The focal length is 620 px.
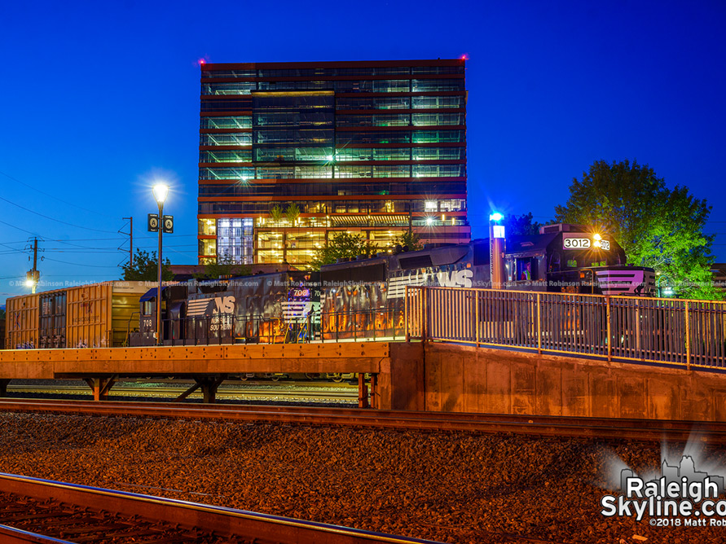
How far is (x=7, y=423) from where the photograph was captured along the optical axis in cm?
1343

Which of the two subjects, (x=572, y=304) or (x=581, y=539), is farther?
(x=572, y=304)

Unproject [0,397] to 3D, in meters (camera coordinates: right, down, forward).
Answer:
(-13.43, 4.64, 23.18)

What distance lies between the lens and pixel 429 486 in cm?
729

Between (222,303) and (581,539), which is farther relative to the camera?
(222,303)

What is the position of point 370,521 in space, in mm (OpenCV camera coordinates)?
(70, 2364, 5894)

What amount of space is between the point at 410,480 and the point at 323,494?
122 cm

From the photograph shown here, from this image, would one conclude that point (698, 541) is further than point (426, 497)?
No

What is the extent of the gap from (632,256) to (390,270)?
27.2 m

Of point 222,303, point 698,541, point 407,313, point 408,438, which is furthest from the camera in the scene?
point 222,303

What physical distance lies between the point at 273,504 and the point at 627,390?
7.50m

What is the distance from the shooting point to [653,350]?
11453mm

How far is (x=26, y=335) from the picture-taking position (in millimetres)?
31625

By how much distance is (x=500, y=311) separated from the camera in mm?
13010

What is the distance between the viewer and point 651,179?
40.1m

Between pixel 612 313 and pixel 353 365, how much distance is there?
5352 mm

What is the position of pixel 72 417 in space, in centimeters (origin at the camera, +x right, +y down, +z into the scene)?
(-630, 315, 1355)

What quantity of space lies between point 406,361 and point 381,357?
57 cm

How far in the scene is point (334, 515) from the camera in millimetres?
6170

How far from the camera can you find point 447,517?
602cm

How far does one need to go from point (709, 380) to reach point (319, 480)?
722cm

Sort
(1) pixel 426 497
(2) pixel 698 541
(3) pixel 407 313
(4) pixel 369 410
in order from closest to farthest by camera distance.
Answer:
(2) pixel 698 541 < (1) pixel 426 497 < (4) pixel 369 410 < (3) pixel 407 313

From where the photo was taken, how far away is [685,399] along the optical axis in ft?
35.7
